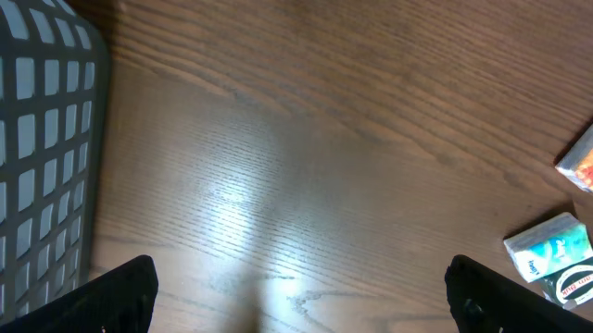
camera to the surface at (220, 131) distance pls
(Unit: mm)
About 299 millimeters from the camera.

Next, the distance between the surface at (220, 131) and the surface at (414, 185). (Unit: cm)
It comes to 21.4 centimeters.

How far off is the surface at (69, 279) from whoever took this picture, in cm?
The surface at (69, 279) sits about 28.9 centimeters away.

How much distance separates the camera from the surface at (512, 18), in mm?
About 282 millimeters.

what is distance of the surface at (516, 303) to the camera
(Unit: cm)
The camera is 6.7 centimeters from the surface at (516, 303).

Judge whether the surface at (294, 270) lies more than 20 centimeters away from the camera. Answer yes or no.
yes

